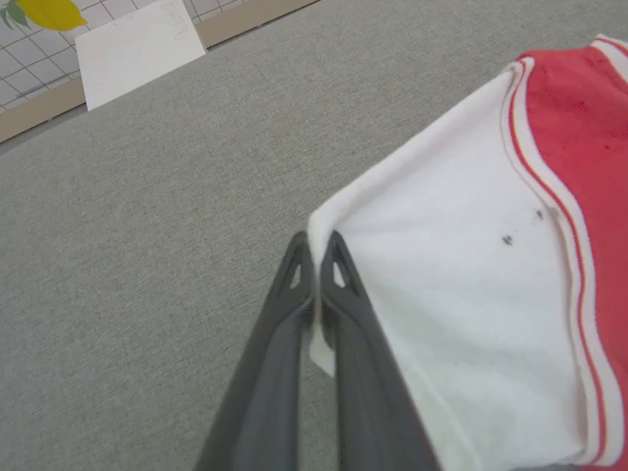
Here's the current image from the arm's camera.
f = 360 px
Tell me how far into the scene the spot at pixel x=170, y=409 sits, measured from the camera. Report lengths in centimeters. 18.6
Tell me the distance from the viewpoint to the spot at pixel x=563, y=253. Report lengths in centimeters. 16.5
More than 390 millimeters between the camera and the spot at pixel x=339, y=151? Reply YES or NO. NO
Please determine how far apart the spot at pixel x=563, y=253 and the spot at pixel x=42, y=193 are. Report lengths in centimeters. 32.9
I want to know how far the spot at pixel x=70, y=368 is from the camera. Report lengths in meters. 0.202
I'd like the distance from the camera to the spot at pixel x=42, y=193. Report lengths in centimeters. 25.4
